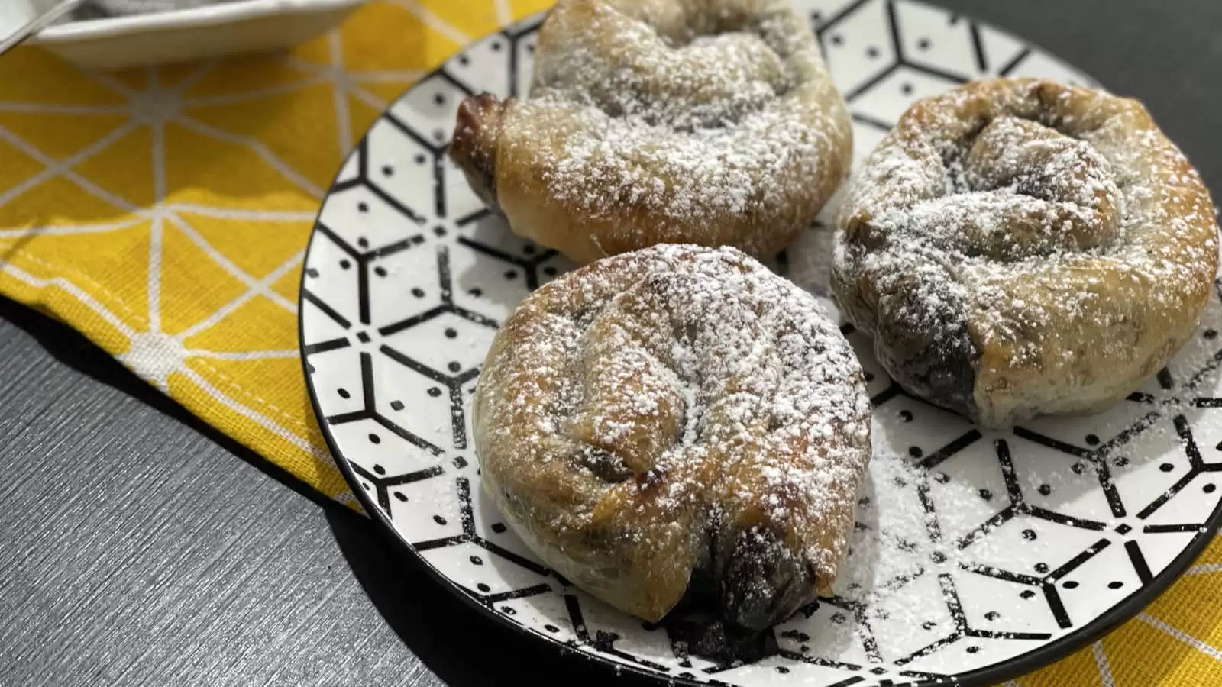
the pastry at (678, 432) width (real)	8.8 centimeters
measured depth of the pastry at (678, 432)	36.7 centimeters
